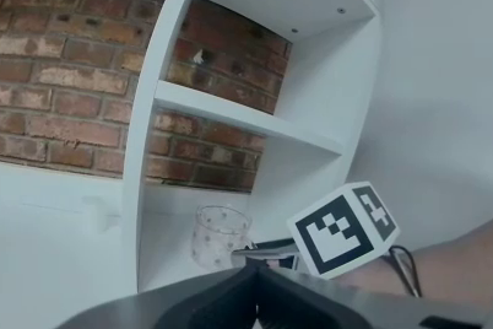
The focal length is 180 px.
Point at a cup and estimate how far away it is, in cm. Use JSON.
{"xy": [220, 233], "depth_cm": 26.0}
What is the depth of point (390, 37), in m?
0.495
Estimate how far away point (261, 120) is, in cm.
19.3
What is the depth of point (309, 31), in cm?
33.3
